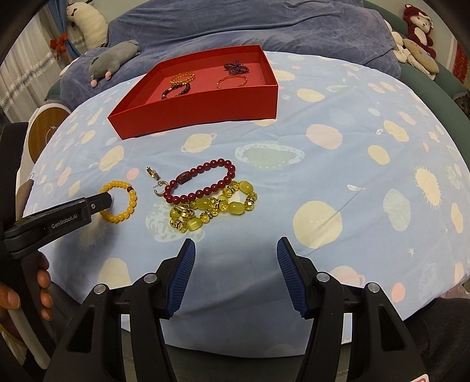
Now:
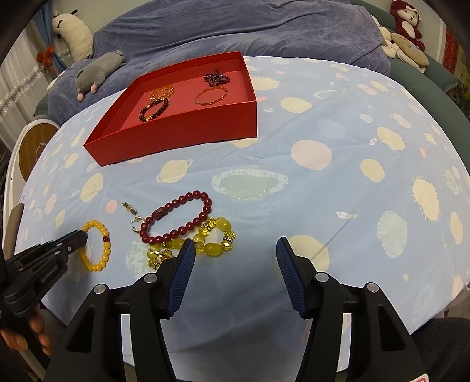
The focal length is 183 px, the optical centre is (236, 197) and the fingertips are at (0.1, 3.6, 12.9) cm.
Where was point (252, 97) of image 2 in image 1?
[273, 82]
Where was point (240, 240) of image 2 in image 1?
[261, 202]
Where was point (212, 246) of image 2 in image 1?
[236, 205]
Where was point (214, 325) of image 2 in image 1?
[235, 282]
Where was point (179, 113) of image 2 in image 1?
[204, 91]
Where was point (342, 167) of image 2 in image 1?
[352, 149]
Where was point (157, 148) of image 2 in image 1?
[180, 124]
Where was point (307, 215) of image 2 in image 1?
[321, 185]
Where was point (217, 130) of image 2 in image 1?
[240, 109]
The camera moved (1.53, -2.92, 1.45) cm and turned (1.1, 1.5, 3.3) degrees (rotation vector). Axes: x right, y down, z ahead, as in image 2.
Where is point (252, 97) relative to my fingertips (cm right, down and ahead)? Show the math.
In image 1: (273, 82)
Lens distortion: too large to triangulate
Depth ≈ 18.0 cm
Right of the camera ≈ 1.9 cm
Down from the camera ≈ -11.2 cm
From the fingertips = (right, down, depth) − fingertips = (1.9, -11.2, 18.0) − (0.1, 3.6, 12.9) = (1.8, -14.8, 5.1) cm
Between the fingers? no
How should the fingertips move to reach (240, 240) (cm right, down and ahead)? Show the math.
In image 1: (261, 202)
Lens distortion: small
Without the rotation = (261, 202) rotated by (-1.1, -1.5, -3.3) degrees = (256, 204)
Shift in y = 204 − 240 = -36 px
Pixels from centre = 204 − 197 = 7 px
Depth = (focal length × move down − pixels from centre × move ahead) / shift = (183 × (-2.92) − 7 × 1.45) / (-36) = (-534.36 − 10.15) / (-36) = -544.51 / (-36) = 15.1 cm
Right of the camera = (x − centre x) × depth / focal length = (240 − 236) × 15.1 / 183 = 0.3 cm
Down from the camera = (y − centre y) × depth / focal length = (240 − 197) × 15.1 / 183 = 3.5 cm
From the fingertips = (right, down, depth) − fingertips = (0.3, 3.5, 15.1) − (0.1, 3.6, 12.9) = (0.2, -0.1, 2.2) cm
Between the fingers? no
